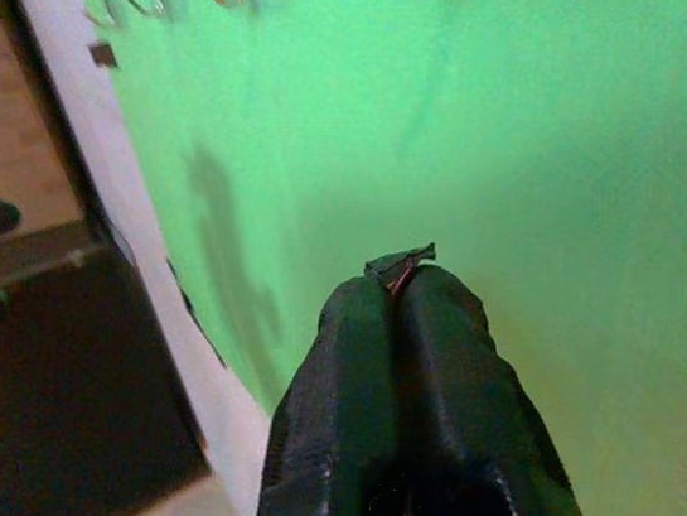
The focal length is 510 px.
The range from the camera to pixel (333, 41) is 5 inches.
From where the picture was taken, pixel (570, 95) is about 3 inches away.
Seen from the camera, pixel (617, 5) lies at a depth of 3 inches.
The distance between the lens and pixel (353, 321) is 3 inches.
